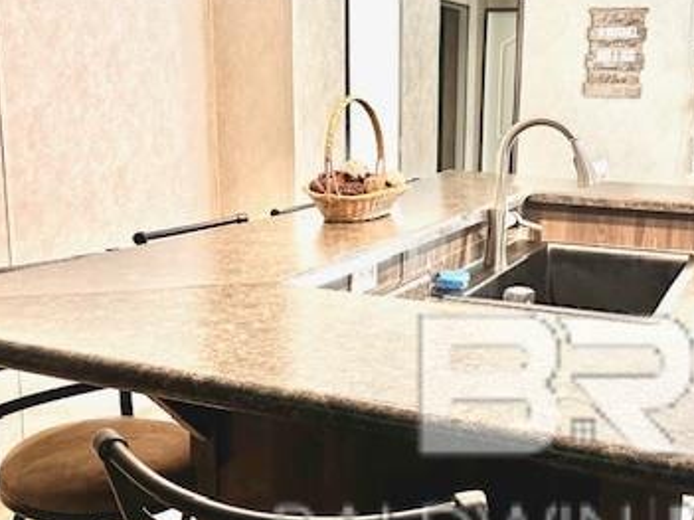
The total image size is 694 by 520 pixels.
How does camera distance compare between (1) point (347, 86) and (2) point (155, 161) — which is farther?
(1) point (347, 86)

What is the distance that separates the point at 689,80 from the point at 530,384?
5462 millimetres

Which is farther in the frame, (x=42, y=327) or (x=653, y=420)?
(x=42, y=327)

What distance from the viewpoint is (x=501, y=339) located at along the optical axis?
1.32m

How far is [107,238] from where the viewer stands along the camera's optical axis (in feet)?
11.5

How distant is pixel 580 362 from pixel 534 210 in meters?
2.16

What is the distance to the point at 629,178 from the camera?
628cm

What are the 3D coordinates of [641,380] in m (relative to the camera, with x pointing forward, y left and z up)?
(1.13, -0.36, -0.15)

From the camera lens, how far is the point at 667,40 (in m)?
6.02

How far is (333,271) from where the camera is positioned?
6.45 ft

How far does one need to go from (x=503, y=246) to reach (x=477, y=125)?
14.9 ft

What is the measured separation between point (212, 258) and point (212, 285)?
11.9 inches

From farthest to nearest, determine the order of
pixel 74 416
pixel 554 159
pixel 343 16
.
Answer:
pixel 554 159 > pixel 343 16 > pixel 74 416

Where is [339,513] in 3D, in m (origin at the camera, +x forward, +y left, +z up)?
(1.38, 0.01, -0.37)

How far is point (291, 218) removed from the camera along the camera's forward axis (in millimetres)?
2615

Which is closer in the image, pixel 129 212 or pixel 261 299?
pixel 261 299

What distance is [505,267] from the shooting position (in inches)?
107

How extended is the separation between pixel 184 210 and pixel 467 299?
1.98 m

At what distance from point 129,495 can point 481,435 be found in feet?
1.26

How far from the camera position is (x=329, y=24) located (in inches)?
167

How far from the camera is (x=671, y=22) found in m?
6.00

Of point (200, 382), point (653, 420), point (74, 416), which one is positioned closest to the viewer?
point (653, 420)

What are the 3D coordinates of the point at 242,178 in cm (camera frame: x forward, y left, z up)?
(413, 45, 36)
